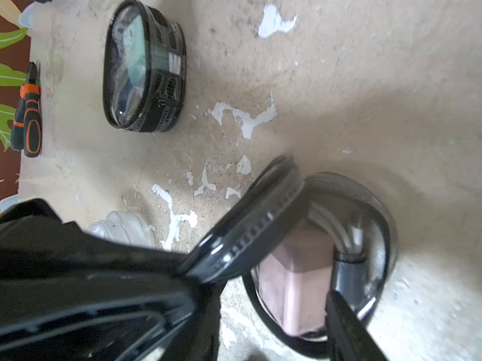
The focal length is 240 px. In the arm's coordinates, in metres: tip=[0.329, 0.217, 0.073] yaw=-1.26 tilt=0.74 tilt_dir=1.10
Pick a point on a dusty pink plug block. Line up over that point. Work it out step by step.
Dusty pink plug block: pixel (295, 281)
Going straight down, the gripper lands at: (300, 282)
Error right in the image: about -0.003 m
Error up in the image: about 0.000 m
Image right, in the arm's axes = (cos(yaw), sin(yaw)) = (cos(-1.26), sin(-1.26)) = (0.306, -0.952)
Image up, in the arm's axes = (-sin(yaw), cos(yaw)) = (0.952, 0.306)
Move = error right * image right + error up * image up = -0.003 * (0.306, -0.952) + 0.000 * (0.952, 0.306) = (-0.001, 0.003) m
Target = tip + move = (0.329, 0.217) + (-0.001, 0.003) = (0.328, 0.220) m
Distance to move = sqrt((-0.001)^2 + 0.003^2) = 0.003 m
Lined up before moving (within 0.02 m)? 0.003 < 0.02, so yes
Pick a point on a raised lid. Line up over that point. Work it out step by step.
Raised lid: pixel (252, 229)
Going straight down, the gripper lands at: (300, 282)
Error right in the image: about 0.004 m
Error up in the image: about 0.031 m
Image right, in the arm's axes = (cos(yaw), sin(yaw)) = (cos(-1.26), sin(-1.26)) = (0.306, -0.952)
Image up, in the arm's axes = (-sin(yaw), cos(yaw)) = (0.952, 0.306)
Move = error right * image right + error up * image up = 0.004 * (0.306, -0.952) + 0.031 * (0.952, 0.306) = (0.031, 0.006) m
Target = tip + move = (0.329, 0.217) + (0.031, 0.006) = (0.360, 0.223) m
Distance to move = sqrt(0.031^2 + 0.006^2) = 0.032 m
Lined up before moving (within 0.02 m)? 0.032 >= 0.02, so no
